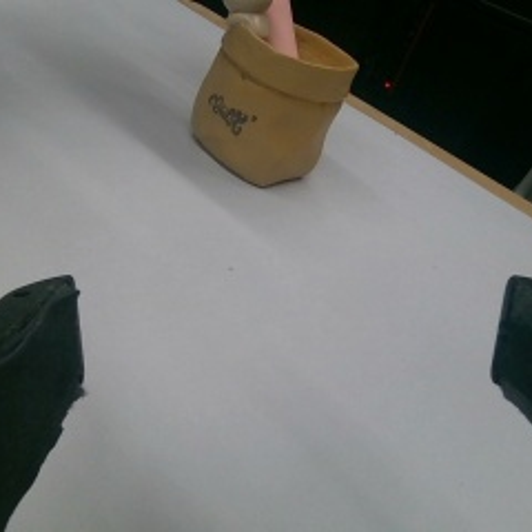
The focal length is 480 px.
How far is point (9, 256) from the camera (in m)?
0.190
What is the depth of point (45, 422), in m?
0.077
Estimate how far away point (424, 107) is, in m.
1.673
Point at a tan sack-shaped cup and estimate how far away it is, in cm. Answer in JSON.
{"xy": [269, 98], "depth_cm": 25.7}
